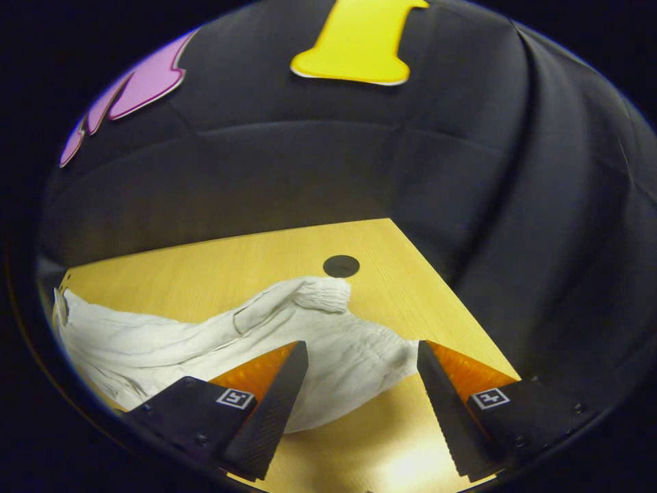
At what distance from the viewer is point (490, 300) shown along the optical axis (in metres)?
0.403

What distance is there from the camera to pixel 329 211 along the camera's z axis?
1.301 ft

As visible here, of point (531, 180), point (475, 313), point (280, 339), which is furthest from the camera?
point (475, 313)

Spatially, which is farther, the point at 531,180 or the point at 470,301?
the point at 470,301

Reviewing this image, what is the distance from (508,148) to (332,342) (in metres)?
0.478

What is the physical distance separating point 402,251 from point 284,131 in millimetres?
292

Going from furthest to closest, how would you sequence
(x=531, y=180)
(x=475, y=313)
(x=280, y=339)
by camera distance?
1. (x=475, y=313)
2. (x=531, y=180)
3. (x=280, y=339)

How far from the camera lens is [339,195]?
36.8 cm

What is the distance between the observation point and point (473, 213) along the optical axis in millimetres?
395

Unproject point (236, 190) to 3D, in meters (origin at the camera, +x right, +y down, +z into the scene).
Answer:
(-0.147, -0.100, 0.315)

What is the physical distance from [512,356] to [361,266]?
51.2 cm

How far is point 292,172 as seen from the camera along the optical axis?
312mm

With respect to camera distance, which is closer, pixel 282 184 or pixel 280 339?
pixel 280 339

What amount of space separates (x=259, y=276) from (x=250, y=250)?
0.081m

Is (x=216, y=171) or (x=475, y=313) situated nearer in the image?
(x=216, y=171)

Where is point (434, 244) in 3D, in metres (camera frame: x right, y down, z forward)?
(0.245, -0.007, 0.468)

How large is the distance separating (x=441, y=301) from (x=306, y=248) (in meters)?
0.238

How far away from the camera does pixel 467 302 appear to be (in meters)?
0.464

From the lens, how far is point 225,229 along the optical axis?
0.379 m

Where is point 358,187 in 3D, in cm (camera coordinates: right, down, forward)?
(4.9, -11.5, 35.9)

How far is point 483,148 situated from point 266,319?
1.540ft

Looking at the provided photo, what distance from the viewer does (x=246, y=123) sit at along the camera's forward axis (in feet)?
0.748

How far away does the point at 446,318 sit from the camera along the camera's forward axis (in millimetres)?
235
